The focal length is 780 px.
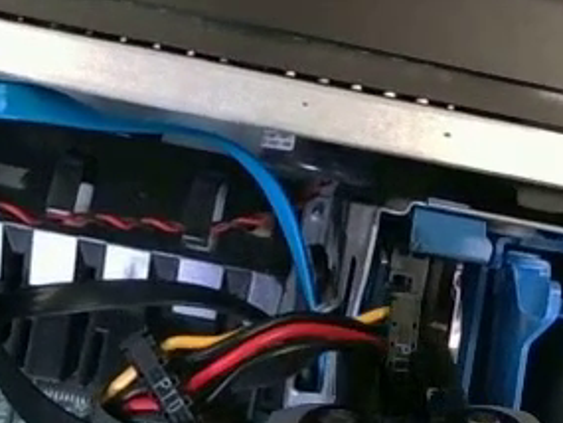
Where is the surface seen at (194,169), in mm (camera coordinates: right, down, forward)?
(-23, -12, 215)

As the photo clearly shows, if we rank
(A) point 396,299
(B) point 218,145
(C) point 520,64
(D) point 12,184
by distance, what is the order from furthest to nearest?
(D) point 12,184 > (B) point 218,145 > (A) point 396,299 > (C) point 520,64

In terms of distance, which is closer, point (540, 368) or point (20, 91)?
point (20, 91)

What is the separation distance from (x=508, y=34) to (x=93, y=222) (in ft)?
0.366

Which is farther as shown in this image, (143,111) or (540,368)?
(540,368)

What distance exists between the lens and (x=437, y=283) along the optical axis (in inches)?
6.66

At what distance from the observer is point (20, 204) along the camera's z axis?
8.57 inches

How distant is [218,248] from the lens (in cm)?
21.8

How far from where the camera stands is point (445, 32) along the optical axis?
0.148 meters

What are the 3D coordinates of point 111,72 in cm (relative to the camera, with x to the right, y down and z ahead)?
(-3.2, -2.7, 14.9)

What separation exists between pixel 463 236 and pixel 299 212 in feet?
0.202

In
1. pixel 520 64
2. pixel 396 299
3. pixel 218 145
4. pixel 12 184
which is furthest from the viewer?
pixel 12 184

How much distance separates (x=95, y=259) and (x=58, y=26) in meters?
0.087

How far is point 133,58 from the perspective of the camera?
0.149m

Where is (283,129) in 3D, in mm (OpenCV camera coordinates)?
(1, -16, 150)

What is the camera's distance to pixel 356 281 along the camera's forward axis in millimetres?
175

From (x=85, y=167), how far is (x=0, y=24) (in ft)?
0.215

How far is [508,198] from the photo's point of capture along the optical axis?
0.168 meters

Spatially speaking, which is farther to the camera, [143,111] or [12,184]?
[12,184]

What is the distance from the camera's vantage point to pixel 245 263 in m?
0.219

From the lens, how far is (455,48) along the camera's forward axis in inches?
5.84

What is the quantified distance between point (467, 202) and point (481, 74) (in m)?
0.032

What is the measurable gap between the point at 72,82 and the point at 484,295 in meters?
0.119
